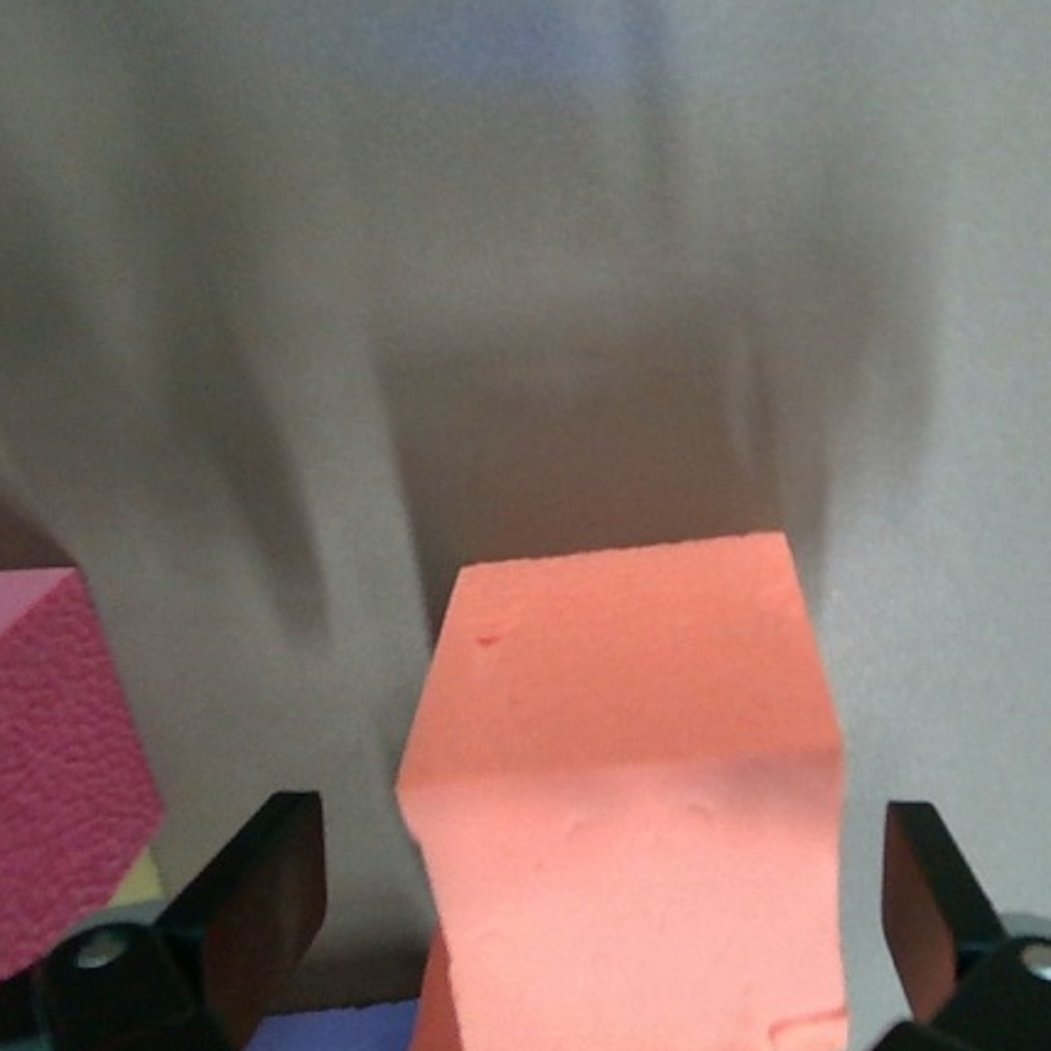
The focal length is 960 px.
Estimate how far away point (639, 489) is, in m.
0.170
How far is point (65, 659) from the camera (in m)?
0.167
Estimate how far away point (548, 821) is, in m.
0.121
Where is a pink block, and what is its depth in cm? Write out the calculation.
Location: (622, 779)
Opposite edges: (417, 838), (840, 790)
Apparent span = sqrt((840 - 417)^2 + (838 - 790)^2) = 426 px
True span ≈ 5.4 cm
Depth = focal length * true span / apparent span = 960 * 5.4 / 426 = 12.2 cm
